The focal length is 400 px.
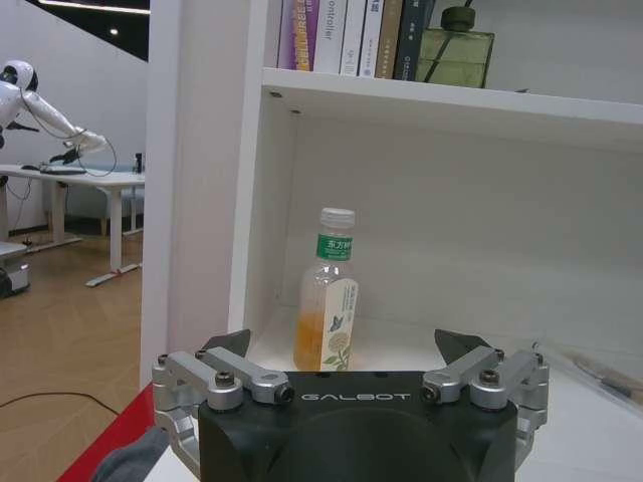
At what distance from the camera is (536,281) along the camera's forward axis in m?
0.654

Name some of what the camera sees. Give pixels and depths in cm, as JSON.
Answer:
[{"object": "orange drink bottle", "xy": [329, 302], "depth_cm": 45.0}]

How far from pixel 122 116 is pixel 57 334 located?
3.547 m

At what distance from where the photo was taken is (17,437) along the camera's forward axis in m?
1.327

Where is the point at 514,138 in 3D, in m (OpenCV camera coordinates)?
(0.289, -0.161, 0.588)

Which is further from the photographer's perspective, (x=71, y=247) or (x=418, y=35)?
(x=71, y=247)

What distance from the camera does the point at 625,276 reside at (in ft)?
2.091

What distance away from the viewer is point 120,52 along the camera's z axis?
14.596ft

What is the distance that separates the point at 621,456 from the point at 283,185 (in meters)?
0.518

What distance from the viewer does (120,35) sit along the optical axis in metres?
4.148

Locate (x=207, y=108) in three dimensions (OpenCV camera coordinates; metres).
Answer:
(-0.195, -0.233, 0.669)

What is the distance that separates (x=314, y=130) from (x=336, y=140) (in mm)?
38

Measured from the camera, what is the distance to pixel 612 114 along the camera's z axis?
15.12 inches

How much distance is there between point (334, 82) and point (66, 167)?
10.671 feet

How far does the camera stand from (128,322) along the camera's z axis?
225.9 centimetres

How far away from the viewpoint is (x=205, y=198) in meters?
0.702

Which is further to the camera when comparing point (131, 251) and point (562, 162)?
point (131, 251)

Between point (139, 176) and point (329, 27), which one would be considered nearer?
point (329, 27)
